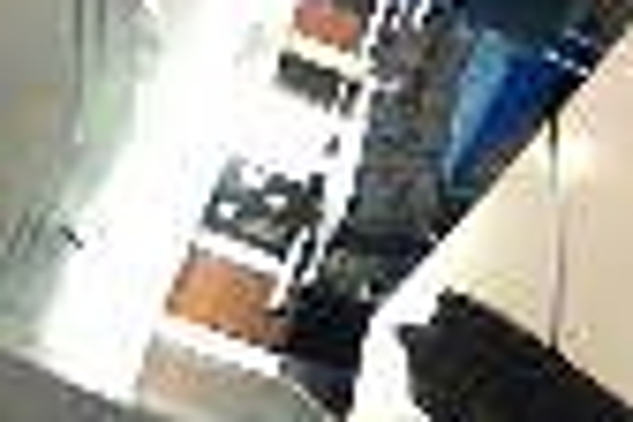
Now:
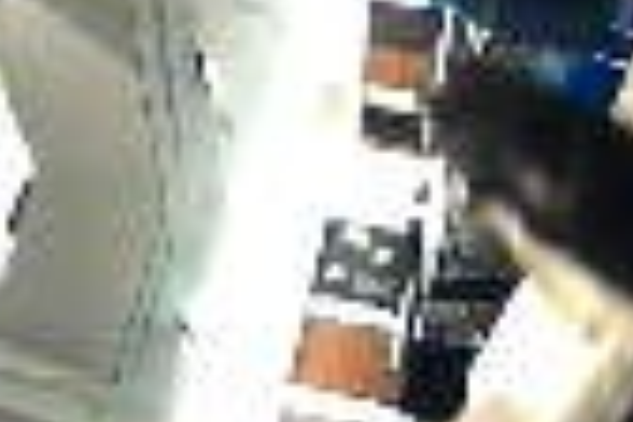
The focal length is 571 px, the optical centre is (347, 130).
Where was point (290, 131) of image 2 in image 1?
[210, 62]
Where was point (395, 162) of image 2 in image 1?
[308, 113]
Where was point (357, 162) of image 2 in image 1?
[270, 106]
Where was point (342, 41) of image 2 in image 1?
out of view
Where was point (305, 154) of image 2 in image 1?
[221, 87]
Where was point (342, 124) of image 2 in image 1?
[262, 65]
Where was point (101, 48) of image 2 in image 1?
out of view
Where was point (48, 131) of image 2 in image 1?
out of view
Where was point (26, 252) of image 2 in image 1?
out of view
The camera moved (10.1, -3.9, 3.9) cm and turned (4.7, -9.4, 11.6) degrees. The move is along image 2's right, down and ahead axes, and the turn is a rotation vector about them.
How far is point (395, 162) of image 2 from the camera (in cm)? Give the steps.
Match in image 1: (308, 113)
Lens distortion: small
With the camera's turn undone = (308, 113) rotated by (-4.7, 9.4, -11.6) degrees = (403, 158)
Shift in x = 403 - 395 = 8 px, too small to triangulate
Depth ≈ 637.9 cm
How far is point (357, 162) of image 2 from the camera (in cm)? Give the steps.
Match in image 1: (270, 106)
Lens distortion: small
With the camera's turn undone = (270, 106) rotated by (-4.7, 9.4, -11.6) degrees = (365, 159)
Shift in x = 365 - 357 = 8 px, too small to triangulate
Depth ≈ 637.5 cm
